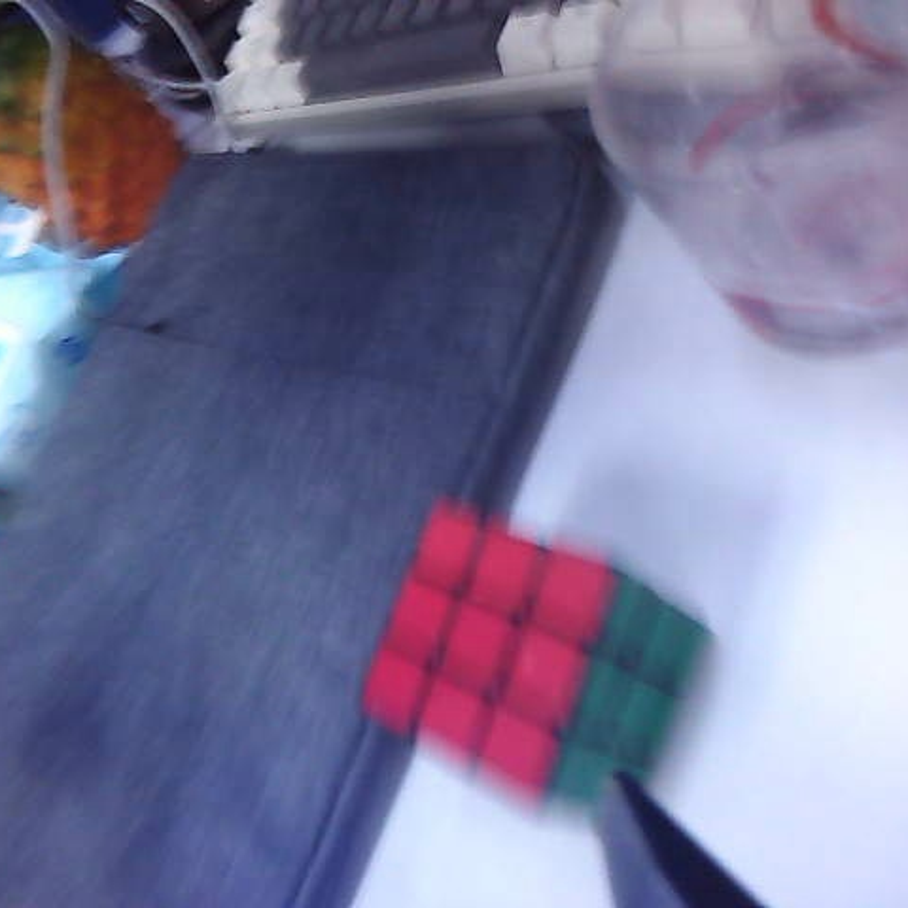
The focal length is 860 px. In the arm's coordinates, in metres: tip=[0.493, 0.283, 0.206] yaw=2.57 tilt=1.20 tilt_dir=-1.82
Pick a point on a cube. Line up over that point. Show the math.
Cube: pixel (549, 666)
Spot straight below the gripper: (740, 891)
Error right in the picture ≈ -0.015 m
Error up in the picture ≈ 0.040 m
Picture right, in the arm's axes = (cos(yaw), sin(yaw)) = (cos(2.57), sin(2.57)) = (-0.841, 0.541)
Picture up, in the arm's axes = (-sin(yaw), cos(yaw)) = (-0.541, -0.841)
Move = error right × picture right + error up × picture up = -0.015 × (-0.841, 0.541) + 0.040 × (-0.541, -0.841) = (-0.009, -0.042) m
Goal = tip + move = (0.493, 0.283) + (-0.009, -0.042) = (0.484, 0.241) m
Length of the move = √((-0.009)² + (-0.042)²) = 0.043 m
Already lined up (within 0.02 m)? 0.043 ≥ 0.02, so no
